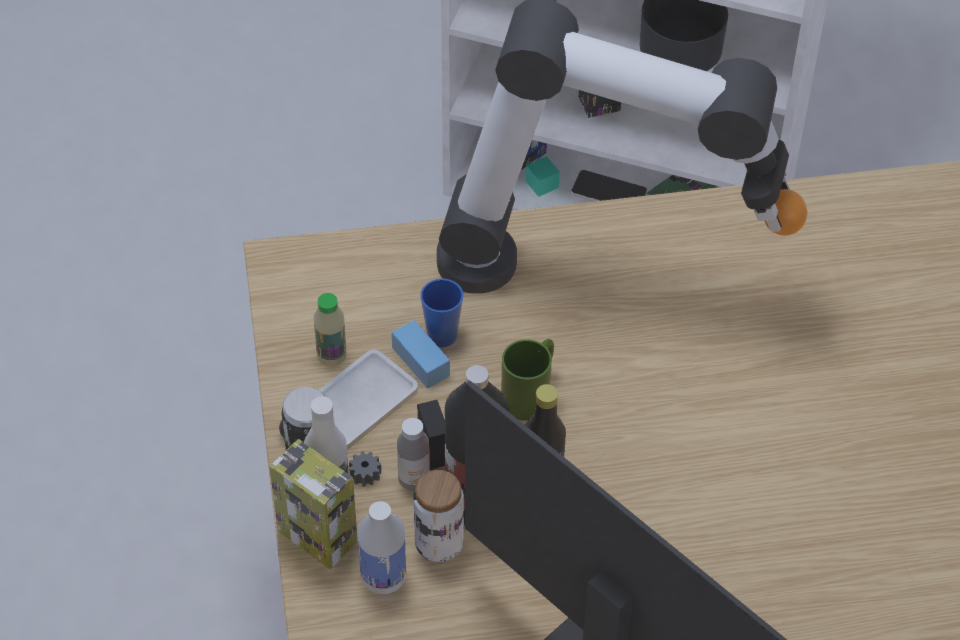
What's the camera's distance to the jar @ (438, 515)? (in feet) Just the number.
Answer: 9.5
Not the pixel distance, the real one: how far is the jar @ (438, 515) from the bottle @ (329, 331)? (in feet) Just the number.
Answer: 1.3
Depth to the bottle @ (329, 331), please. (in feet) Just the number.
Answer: 10.3
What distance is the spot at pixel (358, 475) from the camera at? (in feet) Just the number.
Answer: 10.0
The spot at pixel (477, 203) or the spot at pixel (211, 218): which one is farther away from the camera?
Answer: spot at pixel (211, 218)
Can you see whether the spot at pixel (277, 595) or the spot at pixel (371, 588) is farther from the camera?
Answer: spot at pixel (277, 595)
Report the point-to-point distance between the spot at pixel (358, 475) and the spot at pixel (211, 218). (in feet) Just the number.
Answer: 5.3
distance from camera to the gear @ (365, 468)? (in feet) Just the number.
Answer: 10.0
